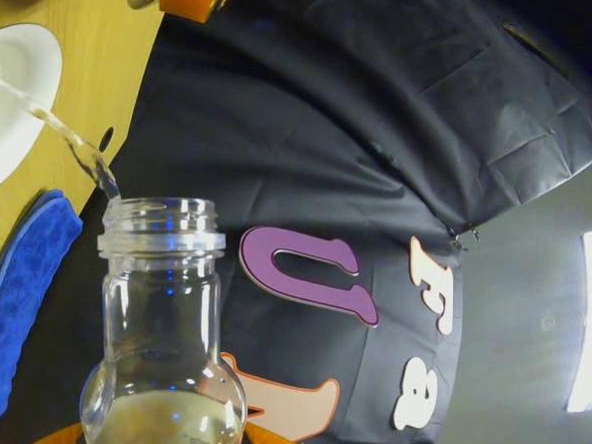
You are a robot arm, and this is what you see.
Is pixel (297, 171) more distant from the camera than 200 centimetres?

No

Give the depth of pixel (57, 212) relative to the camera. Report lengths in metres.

Around 0.327 metres.

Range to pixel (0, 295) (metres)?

Around 0.230 metres.

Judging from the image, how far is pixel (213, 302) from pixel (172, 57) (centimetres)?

Around 91.7 centimetres.

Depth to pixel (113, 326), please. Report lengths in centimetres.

I'd estimate 8.2 centimetres.

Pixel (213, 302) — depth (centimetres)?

Close to 9.6 centimetres.

